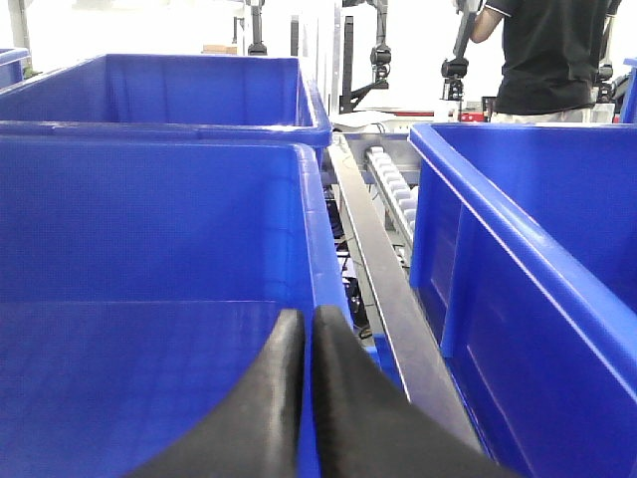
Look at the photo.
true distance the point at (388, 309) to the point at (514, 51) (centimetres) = 161.5
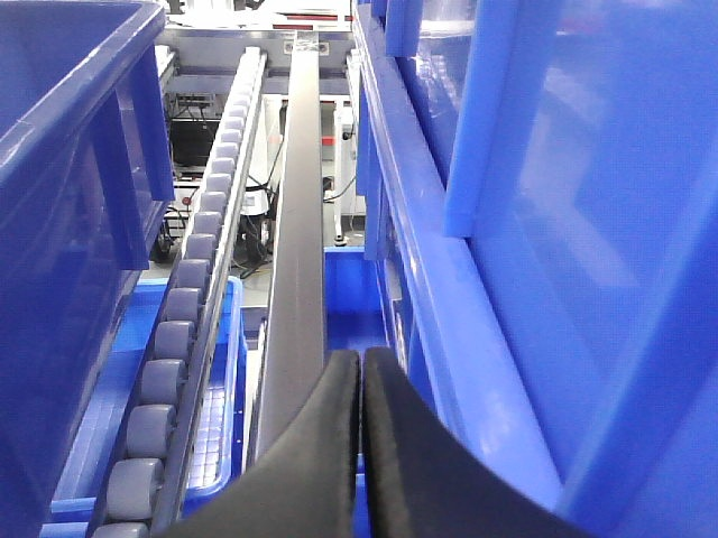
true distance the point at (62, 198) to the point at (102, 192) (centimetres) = 6.4
